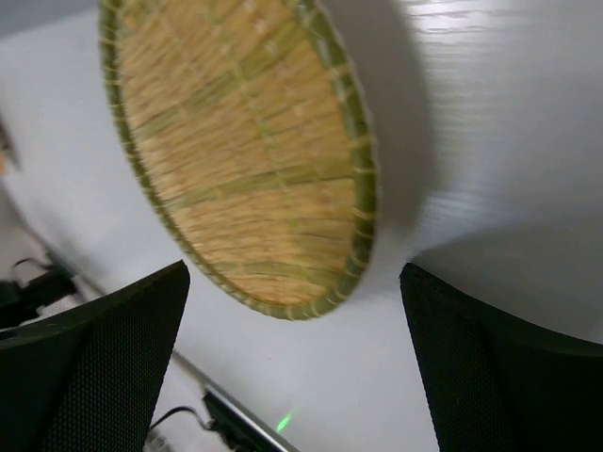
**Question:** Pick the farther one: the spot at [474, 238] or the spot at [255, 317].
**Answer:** the spot at [255, 317]

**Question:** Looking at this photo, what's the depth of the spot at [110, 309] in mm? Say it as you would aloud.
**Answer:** ninety-five millimetres

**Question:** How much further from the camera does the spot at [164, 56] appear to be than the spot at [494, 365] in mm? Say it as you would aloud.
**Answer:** ninety-two millimetres

